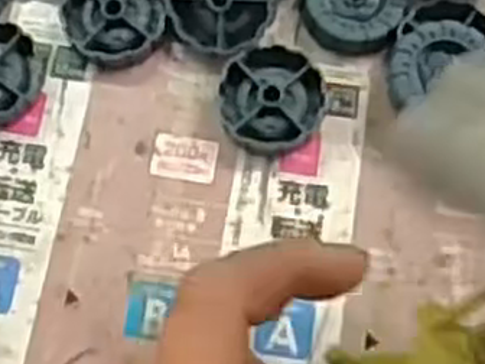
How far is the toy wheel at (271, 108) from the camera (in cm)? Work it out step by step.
Edges: (271, 45), (271, 157)
Actual size ≈ 4.1 cm
Size in pixels = 157 − 45 = 112 px
Focal length ≈ 1040 px
Depth = focal length × actual size ÷ size in pixels = 1040 × 4.1 ÷ 112 = 38.1 cm
